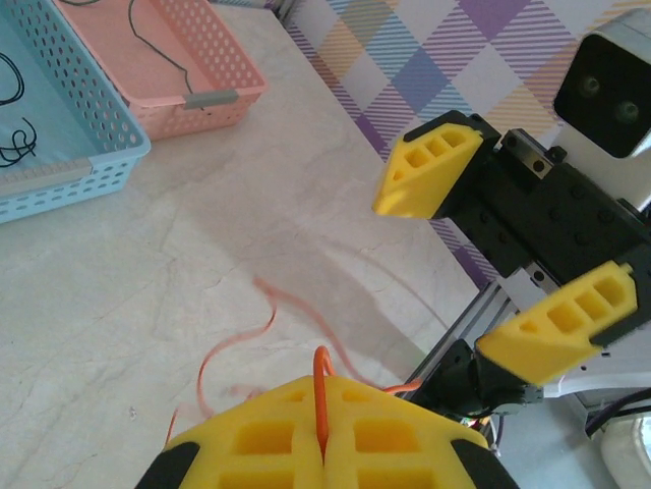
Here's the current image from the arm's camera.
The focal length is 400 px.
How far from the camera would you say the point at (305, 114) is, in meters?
roughly 0.709 meters

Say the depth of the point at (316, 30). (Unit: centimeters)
roughly 85.9 centimeters

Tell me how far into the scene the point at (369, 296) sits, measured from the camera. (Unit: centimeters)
roughly 57.3 centimeters

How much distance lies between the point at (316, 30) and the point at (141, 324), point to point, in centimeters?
roughly 74.0 centimeters

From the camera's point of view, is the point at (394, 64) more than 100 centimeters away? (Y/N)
N

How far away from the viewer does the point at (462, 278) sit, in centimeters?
roughly 72.9 centimeters

